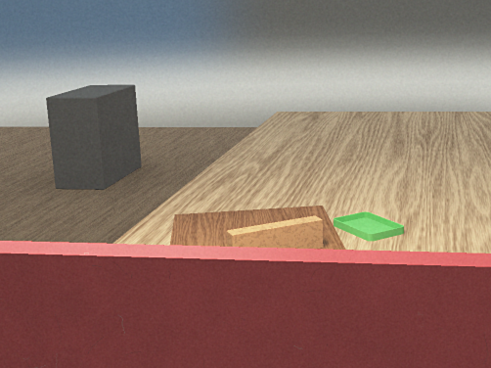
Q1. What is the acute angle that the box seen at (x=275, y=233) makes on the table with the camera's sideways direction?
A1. roughly 21°

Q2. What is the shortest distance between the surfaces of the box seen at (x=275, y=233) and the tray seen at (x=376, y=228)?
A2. roughly 6 centimetres

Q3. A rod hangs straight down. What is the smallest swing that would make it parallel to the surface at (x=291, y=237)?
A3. roughly 0°

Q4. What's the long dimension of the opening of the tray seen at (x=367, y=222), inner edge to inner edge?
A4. roughly 9 centimetres

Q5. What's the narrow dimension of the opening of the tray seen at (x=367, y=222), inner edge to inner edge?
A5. roughly 6 centimetres

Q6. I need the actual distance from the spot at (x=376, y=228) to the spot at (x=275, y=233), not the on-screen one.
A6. roughly 17 centimetres

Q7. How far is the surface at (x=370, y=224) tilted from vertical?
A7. roughly 88°

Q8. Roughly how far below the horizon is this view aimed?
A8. roughly 14°

